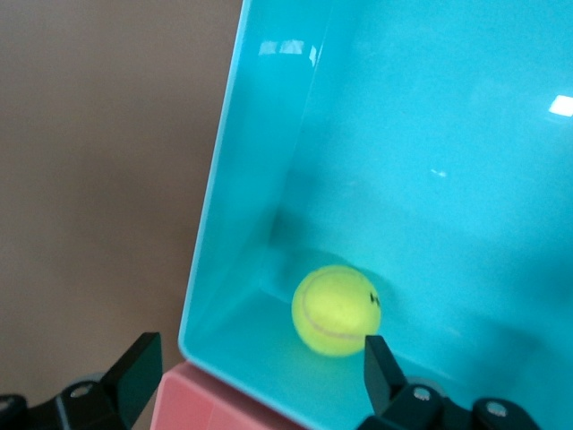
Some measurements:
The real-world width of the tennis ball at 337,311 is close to 61mm.
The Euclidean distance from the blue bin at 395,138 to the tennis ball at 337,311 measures 124mm.
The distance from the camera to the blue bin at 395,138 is 239mm.
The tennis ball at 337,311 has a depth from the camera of 224mm.
